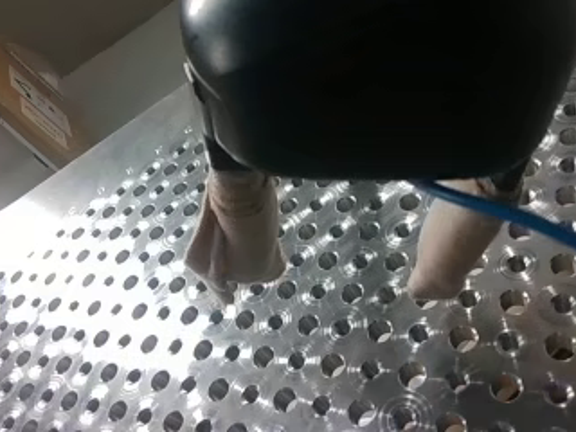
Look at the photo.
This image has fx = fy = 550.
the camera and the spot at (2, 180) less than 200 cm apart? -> Yes.
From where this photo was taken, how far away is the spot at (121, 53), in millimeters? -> It's roughly 2209 mm from the lens.
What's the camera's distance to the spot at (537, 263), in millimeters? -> Around 173 mm.
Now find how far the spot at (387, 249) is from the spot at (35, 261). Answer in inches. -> 7.8 in or so.
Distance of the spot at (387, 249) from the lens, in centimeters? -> About 20.4 cm.
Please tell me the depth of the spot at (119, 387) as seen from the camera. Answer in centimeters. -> It's about 22.0 cm away.
